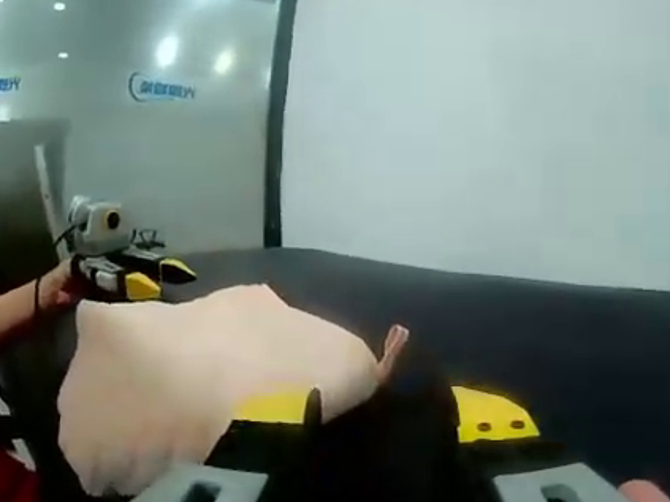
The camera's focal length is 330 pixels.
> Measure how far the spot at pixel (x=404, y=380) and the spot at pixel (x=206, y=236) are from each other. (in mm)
1031
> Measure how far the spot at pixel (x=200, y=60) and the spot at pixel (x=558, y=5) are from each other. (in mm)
1095
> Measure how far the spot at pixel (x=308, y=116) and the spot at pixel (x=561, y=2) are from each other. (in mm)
829
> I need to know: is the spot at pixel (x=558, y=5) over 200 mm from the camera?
Yes
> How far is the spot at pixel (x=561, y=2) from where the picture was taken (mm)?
393
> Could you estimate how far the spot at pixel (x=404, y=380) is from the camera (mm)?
209
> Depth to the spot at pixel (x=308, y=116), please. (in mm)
1043
